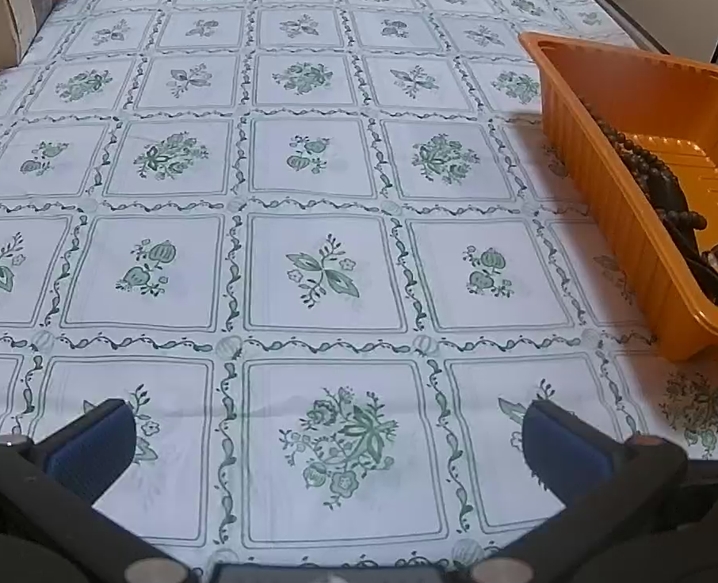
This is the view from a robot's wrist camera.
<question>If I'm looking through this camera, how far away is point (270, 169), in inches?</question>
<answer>about 13.4 in</answer>
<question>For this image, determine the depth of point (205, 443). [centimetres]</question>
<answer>about 21.5 cm</answer>
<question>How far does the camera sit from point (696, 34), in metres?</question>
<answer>about 1.361 m</answer>
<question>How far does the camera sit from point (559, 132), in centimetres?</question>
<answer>about 36.9 cm</answer>
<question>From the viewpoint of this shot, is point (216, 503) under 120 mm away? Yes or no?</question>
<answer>no</answer>
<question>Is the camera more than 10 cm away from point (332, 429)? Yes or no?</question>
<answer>yes</answer>
